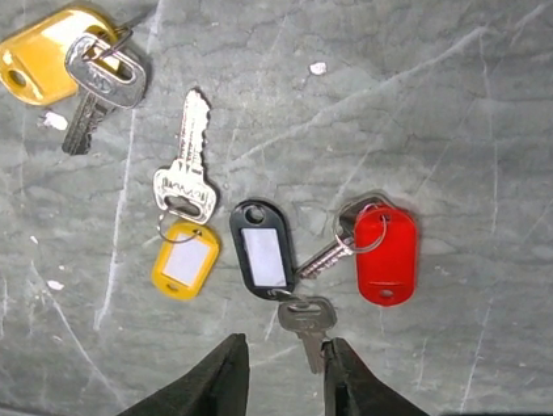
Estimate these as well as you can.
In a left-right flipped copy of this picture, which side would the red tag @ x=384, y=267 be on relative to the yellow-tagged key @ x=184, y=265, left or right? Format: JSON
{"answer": "left"}

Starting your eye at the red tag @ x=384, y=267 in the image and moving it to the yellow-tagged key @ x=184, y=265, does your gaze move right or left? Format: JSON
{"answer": "left"}

